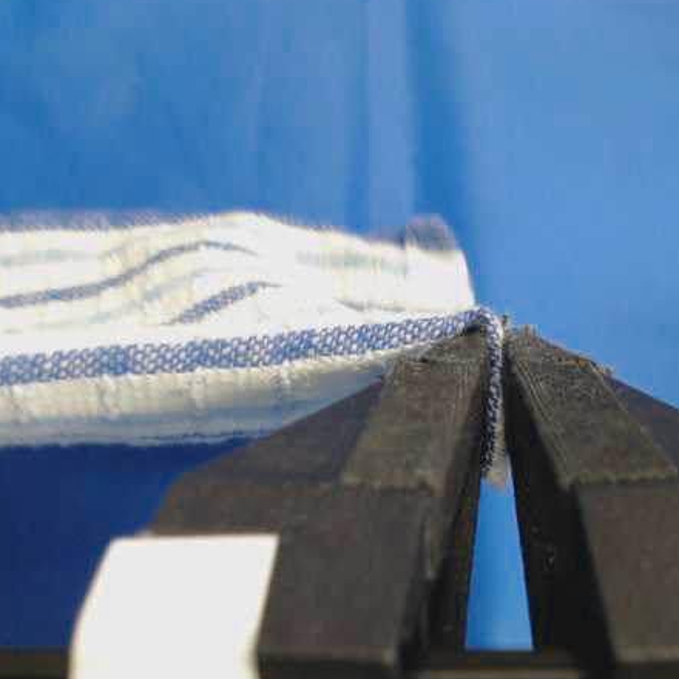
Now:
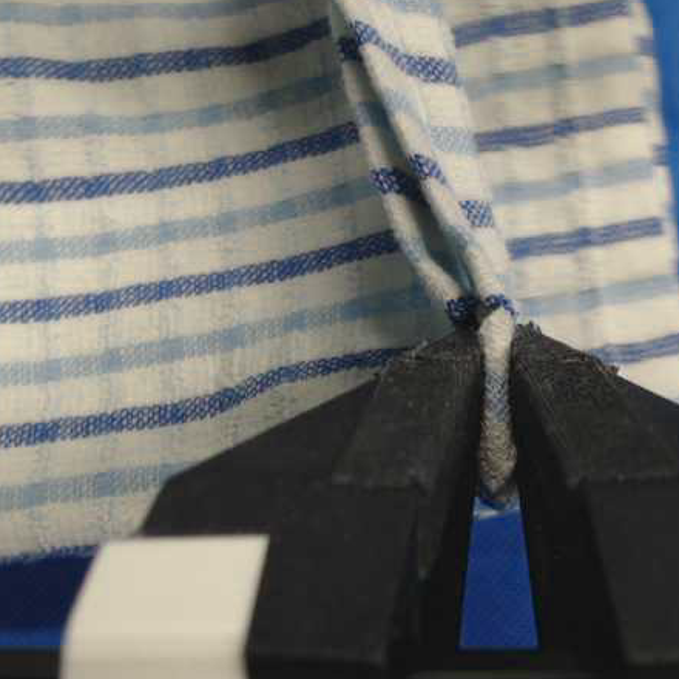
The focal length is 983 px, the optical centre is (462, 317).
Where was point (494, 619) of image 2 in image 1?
out of view
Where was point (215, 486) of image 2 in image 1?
on the gripper
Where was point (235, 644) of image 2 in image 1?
on the gripper
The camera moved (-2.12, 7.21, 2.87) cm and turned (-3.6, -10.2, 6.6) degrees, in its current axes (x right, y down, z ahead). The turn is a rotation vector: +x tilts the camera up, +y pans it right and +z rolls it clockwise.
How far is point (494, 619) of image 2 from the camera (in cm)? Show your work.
In image 1: out of view, so can't triangulate
Depth ≈ 18.5 cm
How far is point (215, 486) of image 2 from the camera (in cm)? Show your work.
In image 1: it moves with the camera, so can't triangulate
Depth ≈ 8.1 cm
